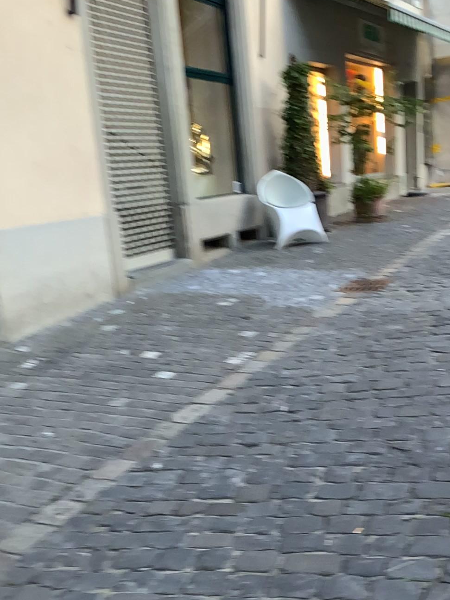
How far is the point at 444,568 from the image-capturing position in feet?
6.66

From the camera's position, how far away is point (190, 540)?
2454 mm

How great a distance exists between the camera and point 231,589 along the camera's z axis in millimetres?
2127

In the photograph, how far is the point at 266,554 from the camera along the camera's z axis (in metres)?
2.28

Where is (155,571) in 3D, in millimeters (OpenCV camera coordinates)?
(-218, 854, 2300)

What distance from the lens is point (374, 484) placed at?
2586 millimetres

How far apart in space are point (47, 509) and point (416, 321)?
2.64m

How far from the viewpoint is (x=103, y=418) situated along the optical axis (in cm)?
368

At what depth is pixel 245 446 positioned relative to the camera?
3.14 metres

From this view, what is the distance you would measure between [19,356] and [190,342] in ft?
3.60

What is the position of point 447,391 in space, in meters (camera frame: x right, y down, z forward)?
(1.02, 0.42, 3.32)

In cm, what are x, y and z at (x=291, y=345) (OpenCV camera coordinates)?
(40, 28, 448)

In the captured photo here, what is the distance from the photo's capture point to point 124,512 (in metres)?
2.73

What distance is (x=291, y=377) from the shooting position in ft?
12.8
